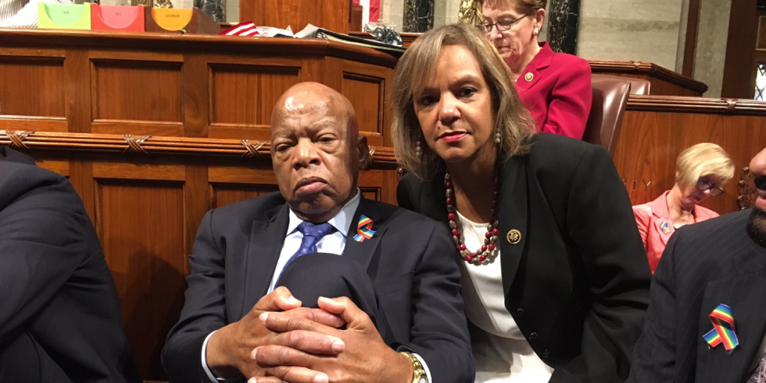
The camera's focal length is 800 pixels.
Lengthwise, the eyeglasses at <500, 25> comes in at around 0.13 metres.
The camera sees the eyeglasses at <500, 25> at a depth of 1.74 metres.
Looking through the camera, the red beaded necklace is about 1.47 metres away.
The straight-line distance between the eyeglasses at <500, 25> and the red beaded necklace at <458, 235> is 0.53 metres.
